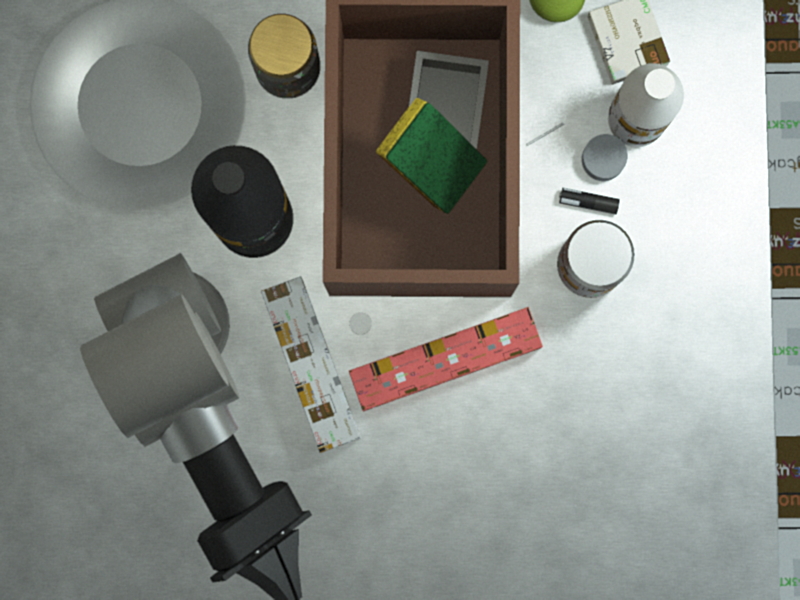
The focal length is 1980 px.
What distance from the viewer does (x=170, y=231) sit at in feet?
7.19

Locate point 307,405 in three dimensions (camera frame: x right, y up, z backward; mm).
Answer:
(-100, -114, -2135)

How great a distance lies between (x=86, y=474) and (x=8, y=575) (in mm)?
138

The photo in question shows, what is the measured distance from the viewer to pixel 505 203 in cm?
204.2

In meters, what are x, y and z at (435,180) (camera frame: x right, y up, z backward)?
(0.037, 0.126, -2.095)

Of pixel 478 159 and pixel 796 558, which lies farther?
pixel 796 558

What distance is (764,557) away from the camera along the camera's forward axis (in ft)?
7.08

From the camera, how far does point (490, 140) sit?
219.4 centimetres

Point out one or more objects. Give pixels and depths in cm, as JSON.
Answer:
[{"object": "sponge", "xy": [432, 155], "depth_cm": 208.1}, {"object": "can", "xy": [595, 258], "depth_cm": 207.5}]

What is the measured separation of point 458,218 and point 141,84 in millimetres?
382

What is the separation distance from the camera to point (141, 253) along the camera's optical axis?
2188mm

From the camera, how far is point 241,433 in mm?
2171

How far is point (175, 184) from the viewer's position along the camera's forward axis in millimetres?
2182

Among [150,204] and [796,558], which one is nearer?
[150,204]

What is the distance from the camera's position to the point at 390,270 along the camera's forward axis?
6.610 feet

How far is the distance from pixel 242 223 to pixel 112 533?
427 mm

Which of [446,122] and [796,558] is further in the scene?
[796,558]

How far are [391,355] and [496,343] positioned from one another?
0.374 ft
